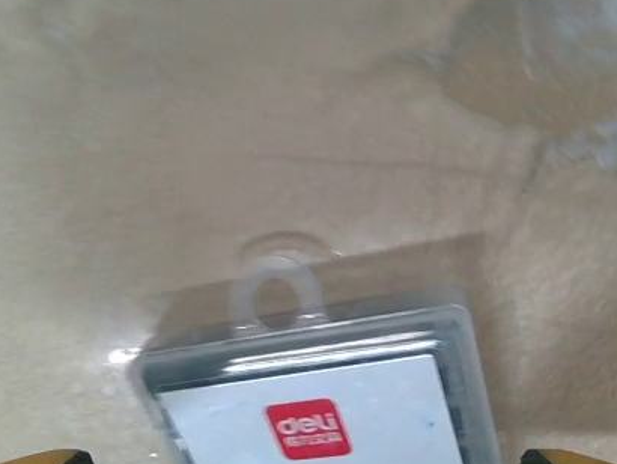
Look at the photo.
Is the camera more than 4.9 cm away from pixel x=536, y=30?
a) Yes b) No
a
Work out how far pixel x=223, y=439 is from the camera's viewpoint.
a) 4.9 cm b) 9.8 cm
b
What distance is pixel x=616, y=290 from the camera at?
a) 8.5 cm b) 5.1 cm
a
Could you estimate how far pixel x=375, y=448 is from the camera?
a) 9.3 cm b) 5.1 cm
a
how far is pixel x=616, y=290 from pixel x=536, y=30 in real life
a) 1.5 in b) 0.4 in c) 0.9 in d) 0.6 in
a
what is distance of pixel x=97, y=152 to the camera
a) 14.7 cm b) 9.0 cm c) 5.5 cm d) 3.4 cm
b
